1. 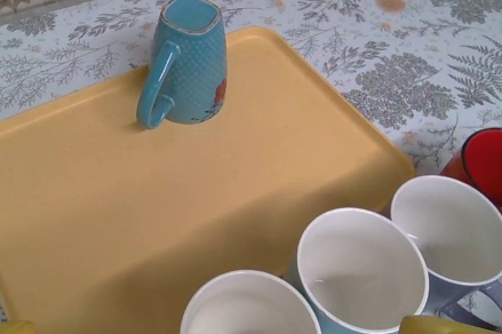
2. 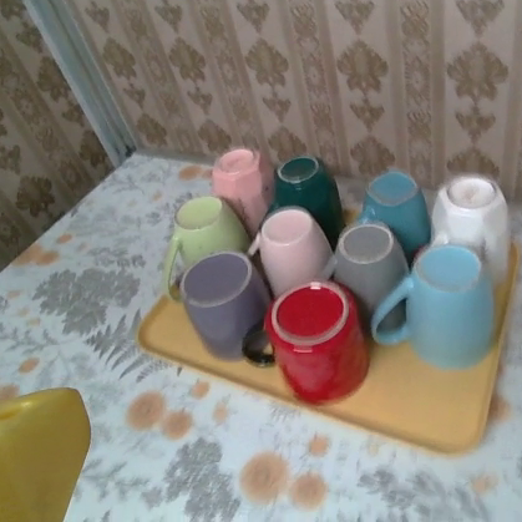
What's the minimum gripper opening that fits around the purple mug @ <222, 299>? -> 3.1 in.
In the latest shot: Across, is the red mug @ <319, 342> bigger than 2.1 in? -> Yes.
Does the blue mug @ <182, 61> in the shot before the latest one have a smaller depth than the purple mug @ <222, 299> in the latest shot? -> Yes.
